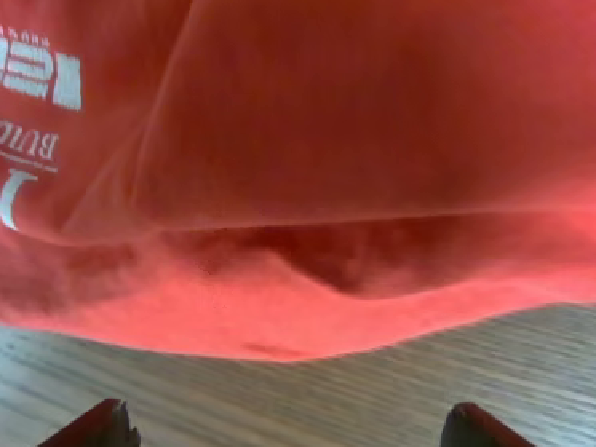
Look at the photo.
the point at column 269, row 47 depth: 10.5 centimetres
the T-shirt at column 421, row 128 depth from viewpoint: 10.2 centimetres
estimated depth of the point at column 106, row 15: 13.5 centimetres
